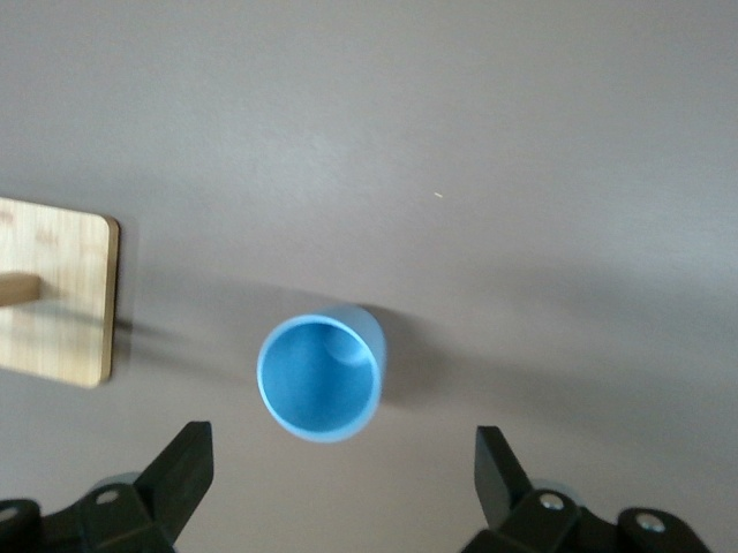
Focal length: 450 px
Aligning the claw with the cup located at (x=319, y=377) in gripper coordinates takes 1.2 inches to the left and 1.1 inches down.
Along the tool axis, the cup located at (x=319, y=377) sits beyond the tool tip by 7.2 inches.
